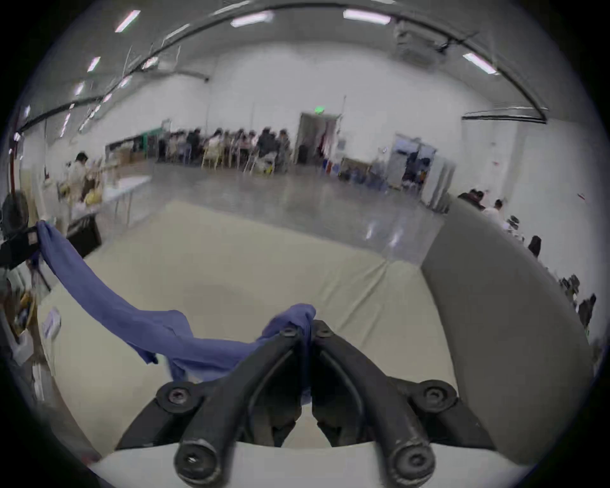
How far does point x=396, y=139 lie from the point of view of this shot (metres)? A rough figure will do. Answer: 5.2 m
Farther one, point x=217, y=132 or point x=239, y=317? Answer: point x=217, y=132
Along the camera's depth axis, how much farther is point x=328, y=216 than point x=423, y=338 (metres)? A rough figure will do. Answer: 2.4 m
